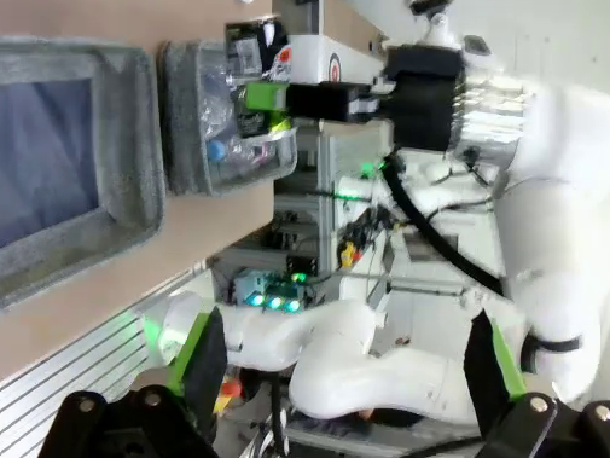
What is the distance between the camera and the surface at column 286, row 267?

The depth is 1.977 metres.

How far off is the surface at column 193, row 46 from the surface at column 110, row 308?

I'd say 0.357 metres.

Tell which is farther away: the surface at column 40, row 291 or the surface at column 76, row 219.

I'd go with the surface at column 76, row 219.

Between the surface at column 40, row 291 and the surface at column 76, row 219, how far is it?

Roughly 0.135 metres in a straight line.

